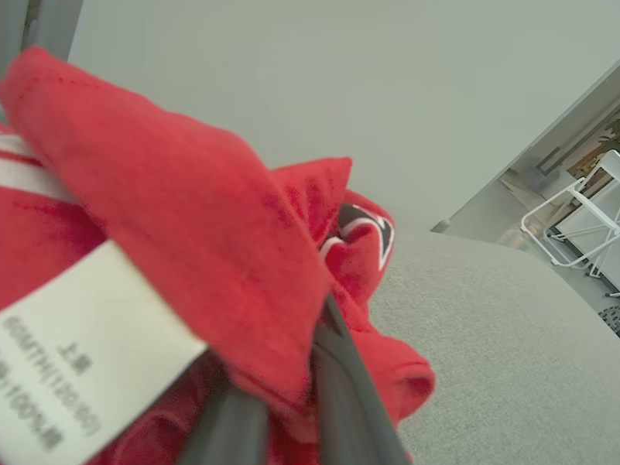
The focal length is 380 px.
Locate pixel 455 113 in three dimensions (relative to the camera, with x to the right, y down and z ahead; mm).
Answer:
(277, -228, 762)

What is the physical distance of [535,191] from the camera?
3987 mm

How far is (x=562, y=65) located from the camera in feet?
2.604

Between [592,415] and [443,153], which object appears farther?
[443,153]

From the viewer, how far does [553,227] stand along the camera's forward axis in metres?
3.365

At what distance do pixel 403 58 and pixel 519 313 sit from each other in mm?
408

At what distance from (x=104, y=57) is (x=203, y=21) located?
0.397 ft

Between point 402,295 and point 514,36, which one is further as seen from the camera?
point 514,36

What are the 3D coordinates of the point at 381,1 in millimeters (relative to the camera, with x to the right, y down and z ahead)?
(95, -308, 521)

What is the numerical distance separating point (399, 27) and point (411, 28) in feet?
0.067

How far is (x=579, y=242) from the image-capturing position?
322.8cm

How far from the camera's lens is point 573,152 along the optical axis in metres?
3.936

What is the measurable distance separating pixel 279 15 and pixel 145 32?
163 millimetres

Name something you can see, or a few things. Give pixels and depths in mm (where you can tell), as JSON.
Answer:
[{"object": "white folding chair", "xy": [595, 207], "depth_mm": 2810}, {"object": "white label", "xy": [61, 362]}, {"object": "clothing", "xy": [130, 201]}]

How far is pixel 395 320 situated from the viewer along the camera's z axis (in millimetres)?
285

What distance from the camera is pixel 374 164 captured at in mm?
775

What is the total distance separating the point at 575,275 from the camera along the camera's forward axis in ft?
9.879

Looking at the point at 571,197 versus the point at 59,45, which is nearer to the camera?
the point at 59,45
